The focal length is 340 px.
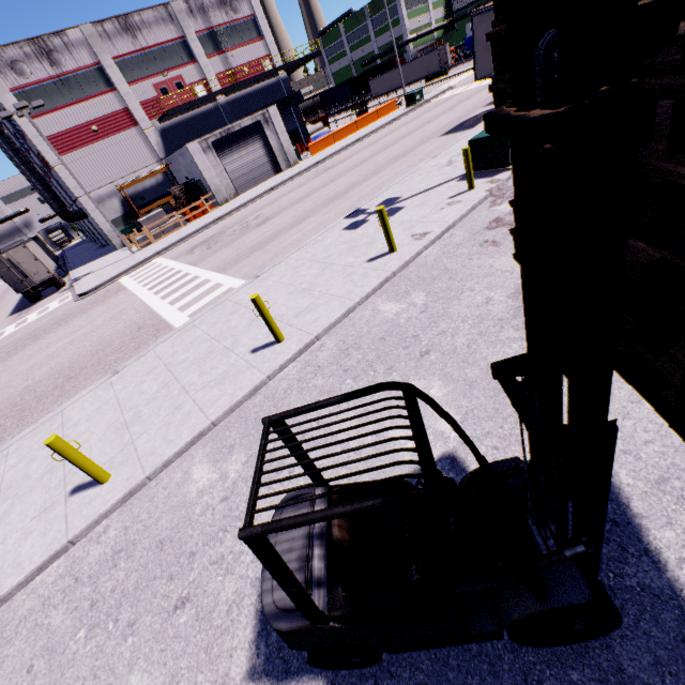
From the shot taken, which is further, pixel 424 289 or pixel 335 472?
pixel 424 289

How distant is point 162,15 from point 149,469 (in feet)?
134

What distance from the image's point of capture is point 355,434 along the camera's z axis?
498 centimetres

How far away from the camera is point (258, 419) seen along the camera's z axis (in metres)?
6.04

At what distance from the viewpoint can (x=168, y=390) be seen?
7.73 metres

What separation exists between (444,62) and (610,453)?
6569 centimetres

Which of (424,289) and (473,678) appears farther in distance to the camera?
(424,289)

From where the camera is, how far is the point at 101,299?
19.2 metres

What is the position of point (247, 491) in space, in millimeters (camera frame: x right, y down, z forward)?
(-1351, 2130, 4887)

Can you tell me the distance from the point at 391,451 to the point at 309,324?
5948 millimetres

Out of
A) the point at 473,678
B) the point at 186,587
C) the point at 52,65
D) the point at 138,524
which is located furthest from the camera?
the point at 52,65

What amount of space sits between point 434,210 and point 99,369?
11652mm

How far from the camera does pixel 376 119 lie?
1442 inches

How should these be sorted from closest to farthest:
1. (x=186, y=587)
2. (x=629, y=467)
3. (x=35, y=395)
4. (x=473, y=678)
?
(x=473, y=678)
(x=629, y=467)
(x=186, y=587)
(x=35, y=395)

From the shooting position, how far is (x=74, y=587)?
471 cm

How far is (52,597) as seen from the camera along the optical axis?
15.4ft

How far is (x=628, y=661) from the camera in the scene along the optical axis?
2.46 metres

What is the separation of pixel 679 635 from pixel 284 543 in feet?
9.70

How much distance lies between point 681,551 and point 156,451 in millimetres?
6964

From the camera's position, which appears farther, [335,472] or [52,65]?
[52,65]

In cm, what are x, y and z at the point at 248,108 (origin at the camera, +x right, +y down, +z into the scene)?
(-986, -2462, 3606)

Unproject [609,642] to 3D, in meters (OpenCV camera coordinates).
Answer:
(2.00, 2.25, 2.56)

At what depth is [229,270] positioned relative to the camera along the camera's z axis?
14.3 meters
